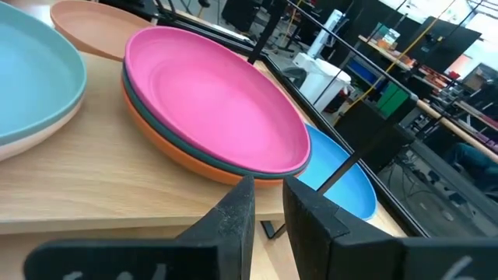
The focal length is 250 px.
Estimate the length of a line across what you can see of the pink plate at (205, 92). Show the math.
True size ≈ 18.9 cm
Edge pixels: (129, 41), (305, 163)
Size in pixels = sqrt((305 - 129)^2 + (163 - 41)^2) = 214 px
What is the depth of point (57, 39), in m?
0.21
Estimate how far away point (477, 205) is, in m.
2.08
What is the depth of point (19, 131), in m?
0.14
